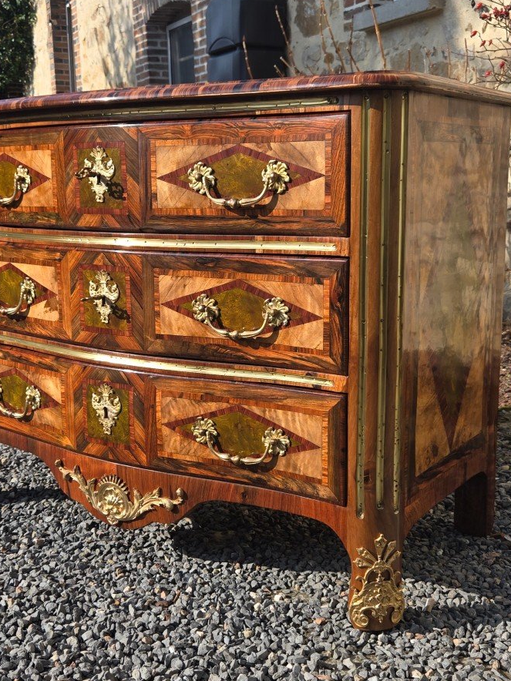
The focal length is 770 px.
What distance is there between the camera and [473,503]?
8.01 ft

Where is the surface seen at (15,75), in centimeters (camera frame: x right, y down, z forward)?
(-403, -447, 1270)

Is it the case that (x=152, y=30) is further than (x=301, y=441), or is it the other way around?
(x=152, y=30)

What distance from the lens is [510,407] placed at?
3478 millimetres

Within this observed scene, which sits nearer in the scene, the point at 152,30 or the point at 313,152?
the point at 313,152

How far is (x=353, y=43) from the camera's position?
524 centimetres

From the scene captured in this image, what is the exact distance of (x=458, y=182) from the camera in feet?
6.74

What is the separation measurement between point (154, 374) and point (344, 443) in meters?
0.58

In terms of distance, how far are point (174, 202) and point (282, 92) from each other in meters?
0.42

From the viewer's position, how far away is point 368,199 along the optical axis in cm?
177

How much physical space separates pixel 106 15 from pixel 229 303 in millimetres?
8348

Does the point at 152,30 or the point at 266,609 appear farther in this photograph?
the point at 152,30

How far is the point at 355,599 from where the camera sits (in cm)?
196

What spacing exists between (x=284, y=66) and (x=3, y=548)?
4.62 meters

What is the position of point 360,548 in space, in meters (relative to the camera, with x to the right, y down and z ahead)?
(0.26, 0.51, 1.93)

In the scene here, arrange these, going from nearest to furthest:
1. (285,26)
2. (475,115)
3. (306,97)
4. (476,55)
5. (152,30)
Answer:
(306,97) → (475,115) → (476,55) → (285,26) → (152,30)

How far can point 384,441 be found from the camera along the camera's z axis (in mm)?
1888

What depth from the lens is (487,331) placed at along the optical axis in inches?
91.8

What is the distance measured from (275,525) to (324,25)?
410 cm

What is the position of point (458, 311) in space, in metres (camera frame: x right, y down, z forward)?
(0.56, -0.08, 2.15)

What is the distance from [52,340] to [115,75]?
25.4ft

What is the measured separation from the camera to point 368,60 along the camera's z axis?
16.9ft

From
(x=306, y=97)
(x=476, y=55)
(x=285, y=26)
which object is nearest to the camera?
(x=306, y=97)
